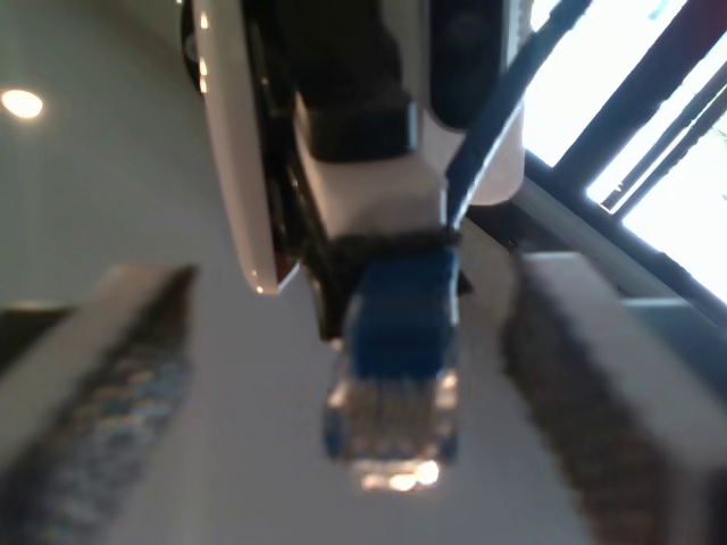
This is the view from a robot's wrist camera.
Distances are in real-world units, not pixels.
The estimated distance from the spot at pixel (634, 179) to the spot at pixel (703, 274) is 0.46 m.
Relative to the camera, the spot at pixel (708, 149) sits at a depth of 2.34 m.
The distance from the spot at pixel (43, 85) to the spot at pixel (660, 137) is 1.93 m.
